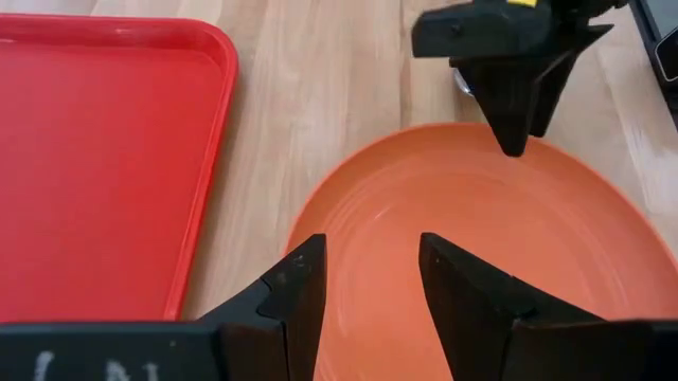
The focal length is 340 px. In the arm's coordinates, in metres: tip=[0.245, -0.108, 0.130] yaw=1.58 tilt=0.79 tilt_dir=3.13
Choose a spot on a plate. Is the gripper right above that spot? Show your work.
Plate: pixel (528, 210)
Going straight down, the gripper lands at: (352, 311)
Offset right in the picture ≈ 0.138 m
Offset up in the picture ≈ 0.074 m
Picture right, in the arm's axes = (cos(yaw), sin(yaw)) = (cos(1.58), sin(1.58)) = (-0.009, 1.000)
Picture up, in the arm's axes = (-sin(yaw), cos(yaw)) = (-1.000, -0.009)
Move = offset right · picture right + offset up · picture up = 0.138 · (-0.009, 1.000) + 0.074 · (-1.000, -0.009) = (-0.075, 0.137) m
Target = tip + move = (0.245, -0.108) + (-0.075, 0.137) = (0.170, 0.029) m
Length of the move = √((-0.075)² + 0.137²) = 0.156 m
Lined up (within 0.02 m)? 0.156 ≥ 0.02, so no
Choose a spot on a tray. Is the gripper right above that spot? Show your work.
Tray: pixel (117, 88)
Going straight down, the gripper lands at: (352, 311)
Offset right in the picture ≈ -0.225 m
Offset up in the picture ≈ 0.203 m
Picture right, in the arm's axes = (cos(yaw), sin(yaw)) = (cos(1.58), sin(1.58)) = (-0.009, 1.000)
Picture up, in the arm's axes = (-sin(yaw), cos(yaw)) = (-1.000, -0.009)
Move = offset right · picture right + offset up · picture up = -0.225 · (-0.009, 1.000) + 0.203 · (-1.000, -0.009) = (-0.201, -0.227) m
Target = tip + move = (0.245, -0.108) + (-0.201, -0.227) = (0.044, -0.335) m
Length of the move = √((-0.201)² + (-0.227)²) = 0.303 m
Lined up (within 0.02 m)? 0.303 ≥ 0.02, so no
